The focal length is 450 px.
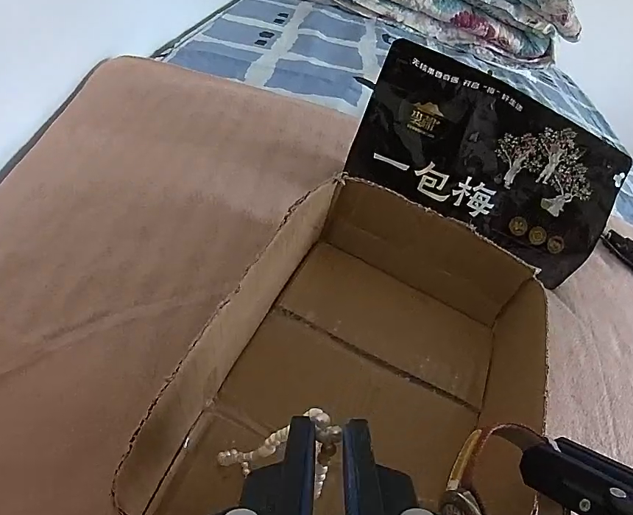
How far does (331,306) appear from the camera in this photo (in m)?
0.304

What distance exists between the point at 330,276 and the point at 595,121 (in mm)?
1108

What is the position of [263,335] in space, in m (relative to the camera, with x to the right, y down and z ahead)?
(-0.033, 0.048, 0.275)

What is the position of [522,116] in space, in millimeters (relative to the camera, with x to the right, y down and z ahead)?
(166, -119, 331)

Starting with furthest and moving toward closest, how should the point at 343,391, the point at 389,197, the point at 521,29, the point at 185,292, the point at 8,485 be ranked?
the point at 521,29, the point at 389,197, the point at 185,292, the point at 343,391, the point at 8,485

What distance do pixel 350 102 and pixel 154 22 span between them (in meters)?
0.301

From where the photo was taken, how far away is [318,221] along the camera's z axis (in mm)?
323

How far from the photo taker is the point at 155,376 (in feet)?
0.787

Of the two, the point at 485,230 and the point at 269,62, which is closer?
the point at 485,230

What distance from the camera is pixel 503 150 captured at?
351 mm

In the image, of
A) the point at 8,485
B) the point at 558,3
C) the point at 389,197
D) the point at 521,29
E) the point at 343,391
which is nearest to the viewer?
the point at 8,485

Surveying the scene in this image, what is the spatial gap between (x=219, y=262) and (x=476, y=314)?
19.4 cm

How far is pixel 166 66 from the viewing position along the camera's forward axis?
18.73 inches

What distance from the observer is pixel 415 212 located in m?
0.314

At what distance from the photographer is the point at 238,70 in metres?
0.578

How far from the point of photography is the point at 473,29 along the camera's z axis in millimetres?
962

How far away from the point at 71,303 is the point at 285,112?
0.315m

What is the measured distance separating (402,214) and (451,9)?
0.882 m

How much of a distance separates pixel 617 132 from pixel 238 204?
1797 millimetres

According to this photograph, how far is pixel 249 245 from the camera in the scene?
1.082ft

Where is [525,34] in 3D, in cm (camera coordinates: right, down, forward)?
(52.2, -58.7, 97.1)

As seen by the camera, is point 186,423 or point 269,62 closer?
point 186,423

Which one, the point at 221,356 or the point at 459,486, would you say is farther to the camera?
the point at 221,356
